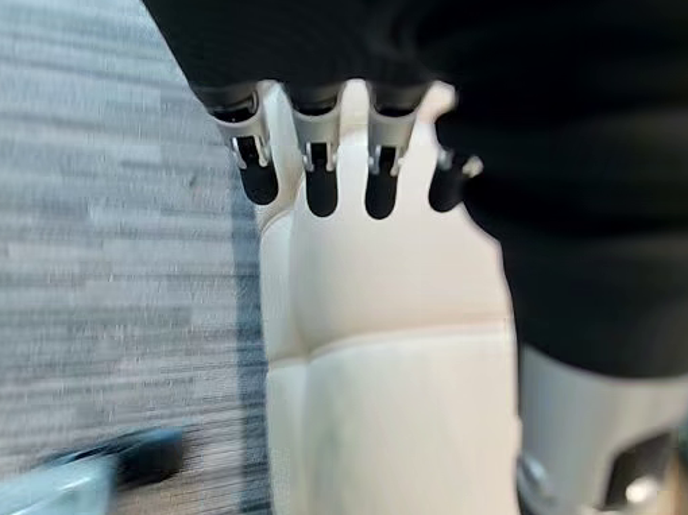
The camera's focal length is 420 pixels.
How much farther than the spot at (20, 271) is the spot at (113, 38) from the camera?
13.8 centimeters
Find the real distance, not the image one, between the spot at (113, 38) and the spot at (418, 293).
68.9 centimeters
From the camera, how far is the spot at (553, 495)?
6.7 centimeters
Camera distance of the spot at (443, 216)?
31.9 centimeters
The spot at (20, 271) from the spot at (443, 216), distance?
55.1 centimeters
